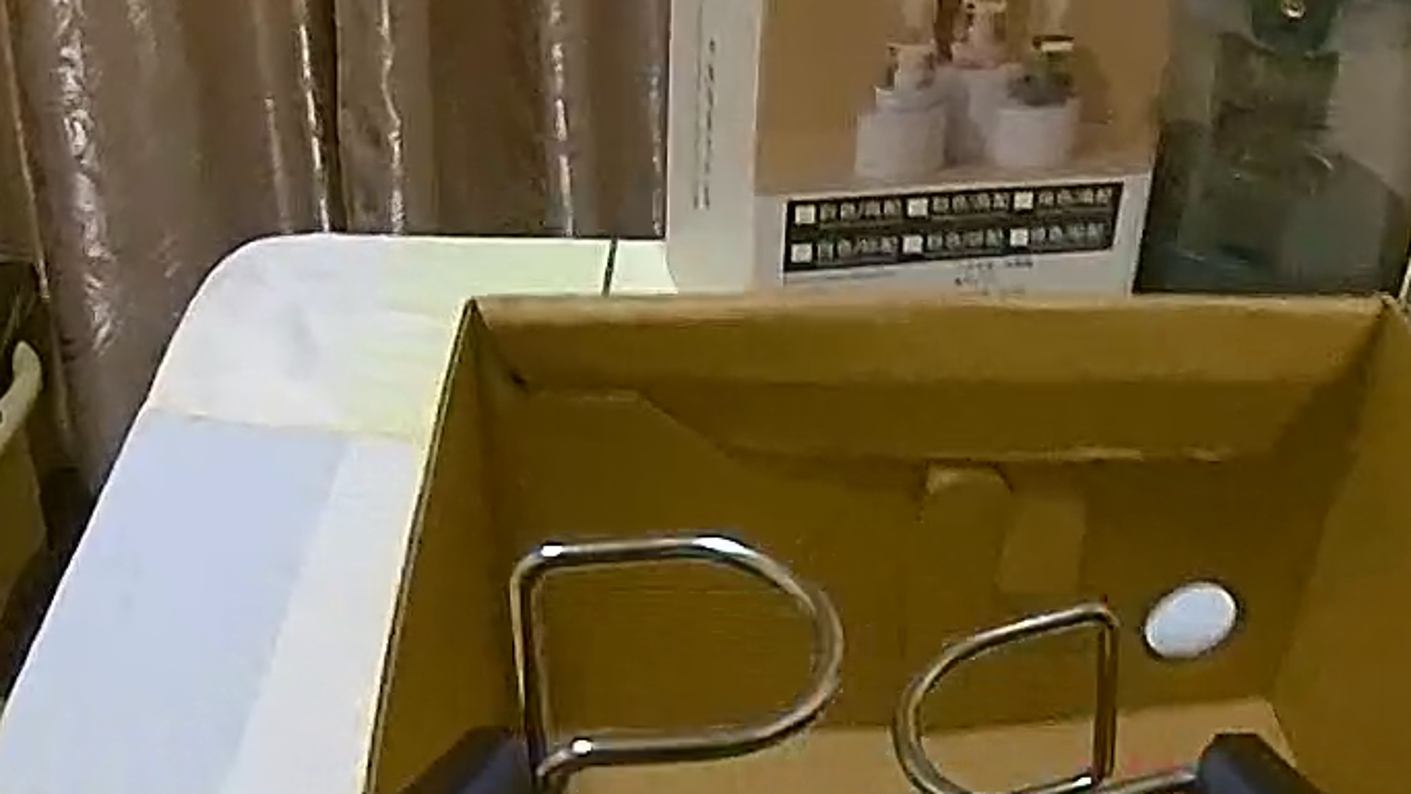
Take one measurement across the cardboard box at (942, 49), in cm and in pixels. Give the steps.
Physical span ≈ 15.7 cm
Edge pixels: (672, 45), (1166, 53)
Apparent span = √((1166 − 672)² + (53 − 45)²) = 494 px
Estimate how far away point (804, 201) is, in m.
0.454
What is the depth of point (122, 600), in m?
0.411
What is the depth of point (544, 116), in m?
1.413
